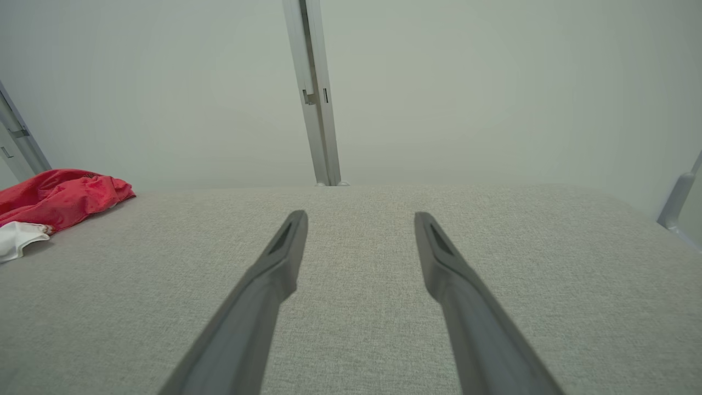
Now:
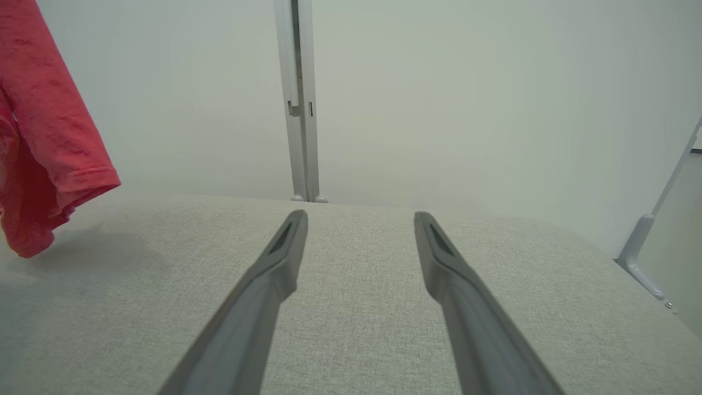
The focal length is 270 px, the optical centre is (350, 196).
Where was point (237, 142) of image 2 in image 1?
[258, 136]
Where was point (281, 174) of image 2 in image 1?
[302, 163]
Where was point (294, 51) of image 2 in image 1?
[304, 39]
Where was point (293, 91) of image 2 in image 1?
[307, 80]
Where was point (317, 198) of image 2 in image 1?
[338, 183]
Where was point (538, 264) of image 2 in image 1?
[571, 226]
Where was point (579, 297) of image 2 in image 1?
[616, 254]
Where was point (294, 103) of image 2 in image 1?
[309, 91]
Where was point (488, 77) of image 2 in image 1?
[506, 41]
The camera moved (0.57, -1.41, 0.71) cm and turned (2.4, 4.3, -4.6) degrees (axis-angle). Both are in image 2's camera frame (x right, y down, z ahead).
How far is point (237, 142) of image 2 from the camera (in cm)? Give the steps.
Same point in image 1: (258, 136)
Lens distortion: small
Corrected for the turn = (258, 136) rotated by (-2.4, -4.3, 4.6) degrees = (241, 138)
Parallax in x = 241 − 237 = 4 px, too small to triangulate
Depth by eye ≈ 74.5 cm
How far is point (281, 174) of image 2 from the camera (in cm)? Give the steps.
Same point in image 1: (302, 163)
Lens distortion: small
Corrected for the turn = (302, 163) rotated by (-2.4, -4.3, 4.6) degrees = (283, 169)
Parallax in y = 169 − 174 = -5 px, too small to triangulate
Depth by eye ≈ 77.6 cm
